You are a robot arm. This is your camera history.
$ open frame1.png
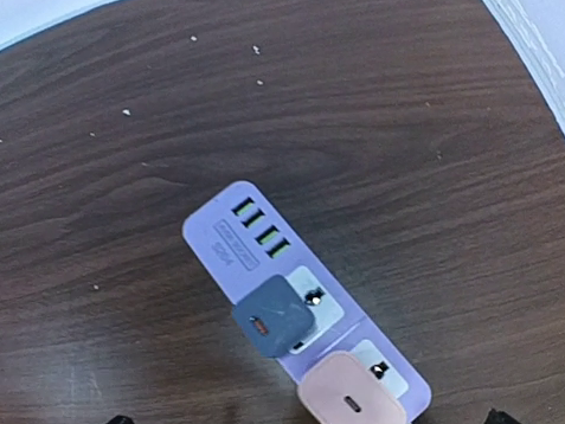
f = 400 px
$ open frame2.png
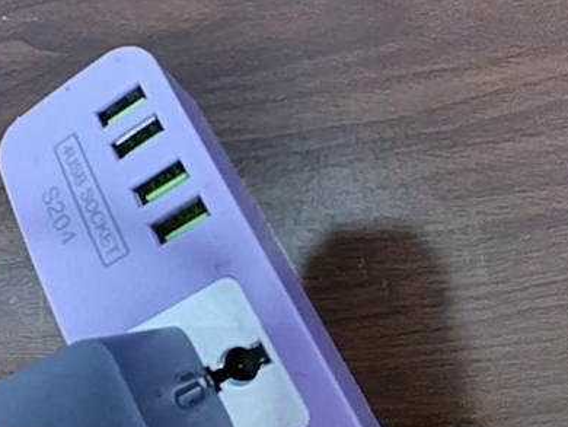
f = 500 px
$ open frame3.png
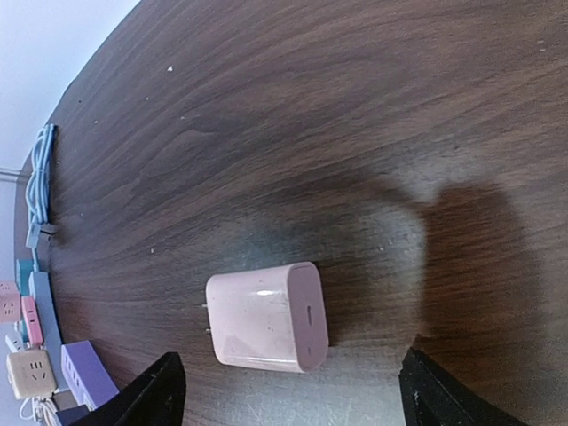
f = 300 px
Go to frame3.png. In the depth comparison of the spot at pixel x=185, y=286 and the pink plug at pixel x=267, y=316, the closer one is the pink plug at pixel x=267, y=316.
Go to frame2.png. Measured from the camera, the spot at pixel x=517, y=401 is 0.112 m away.
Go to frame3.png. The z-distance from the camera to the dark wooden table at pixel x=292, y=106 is 0.141 m.
